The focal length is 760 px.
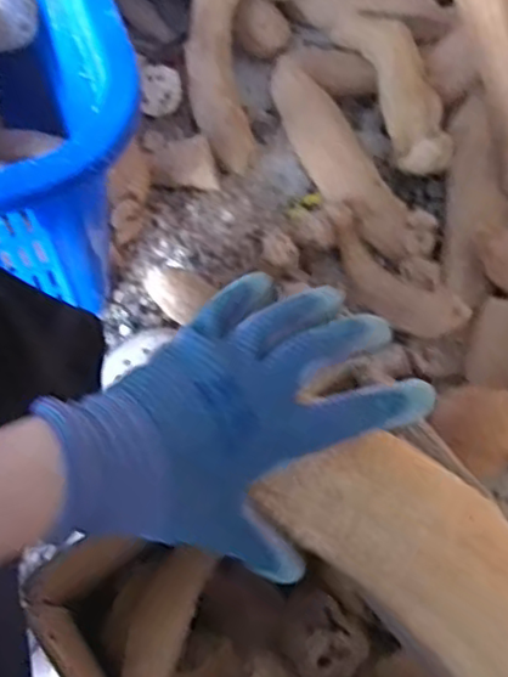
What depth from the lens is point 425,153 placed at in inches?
36.07

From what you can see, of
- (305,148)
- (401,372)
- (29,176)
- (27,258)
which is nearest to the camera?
(29,176)

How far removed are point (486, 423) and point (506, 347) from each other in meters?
0.105

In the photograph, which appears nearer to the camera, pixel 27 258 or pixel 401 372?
pixel 27 258

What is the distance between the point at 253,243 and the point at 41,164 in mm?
417

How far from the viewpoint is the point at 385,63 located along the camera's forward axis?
0.923 metres

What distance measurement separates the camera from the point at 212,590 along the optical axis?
2.059 ft

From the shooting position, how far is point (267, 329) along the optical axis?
1.217 feet

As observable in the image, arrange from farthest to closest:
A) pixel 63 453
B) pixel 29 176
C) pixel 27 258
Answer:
pixel 27 258 > pixel 29 176 > pixel 63 453

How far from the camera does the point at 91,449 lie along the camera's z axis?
311mm

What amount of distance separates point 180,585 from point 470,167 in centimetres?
59.8

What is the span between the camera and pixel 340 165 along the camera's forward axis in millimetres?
922

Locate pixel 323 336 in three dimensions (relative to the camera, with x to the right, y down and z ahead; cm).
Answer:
(3.2, -0.2, 36.9)

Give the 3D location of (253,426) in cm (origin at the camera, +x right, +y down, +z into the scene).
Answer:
(-0.1, 3.7, 33.5)

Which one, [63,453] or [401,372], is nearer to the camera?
[63,453]

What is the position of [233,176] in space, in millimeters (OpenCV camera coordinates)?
(-27, -206, 965)

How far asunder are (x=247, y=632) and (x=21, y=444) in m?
0.380

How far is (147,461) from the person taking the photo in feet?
1.037

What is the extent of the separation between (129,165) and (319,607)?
0.528 meters

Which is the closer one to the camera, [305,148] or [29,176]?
[29,176]

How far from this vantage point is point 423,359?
2.919ft

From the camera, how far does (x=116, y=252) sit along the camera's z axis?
2.817ft

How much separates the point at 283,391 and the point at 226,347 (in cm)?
3.6
